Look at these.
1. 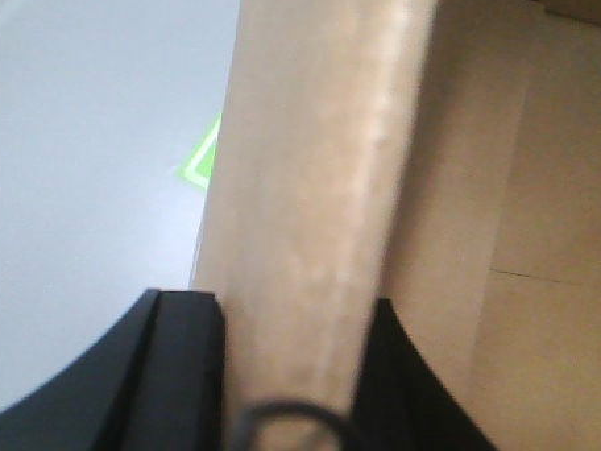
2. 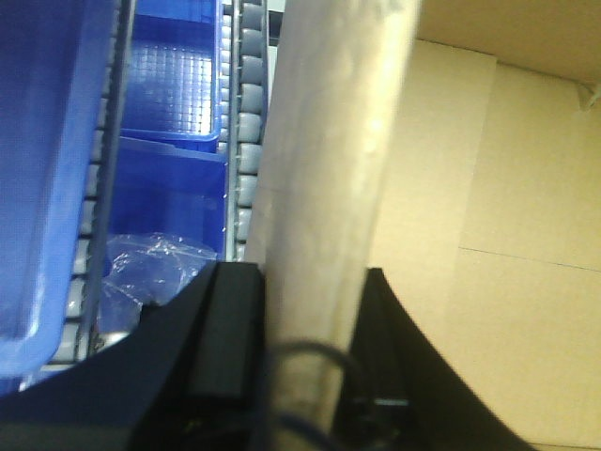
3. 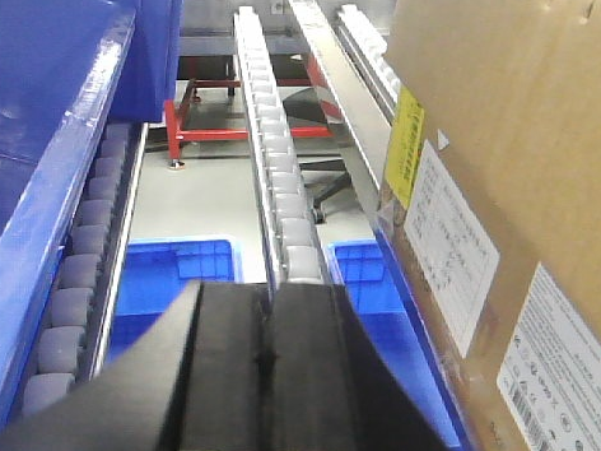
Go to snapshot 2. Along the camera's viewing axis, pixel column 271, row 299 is 9.1 cm out.
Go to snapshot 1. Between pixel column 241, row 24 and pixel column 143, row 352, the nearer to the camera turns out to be pixel column 143, row 352.
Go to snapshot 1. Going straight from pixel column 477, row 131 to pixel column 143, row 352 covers 28.1 cm.
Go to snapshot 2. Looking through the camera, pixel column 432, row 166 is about 33.6 cm away.
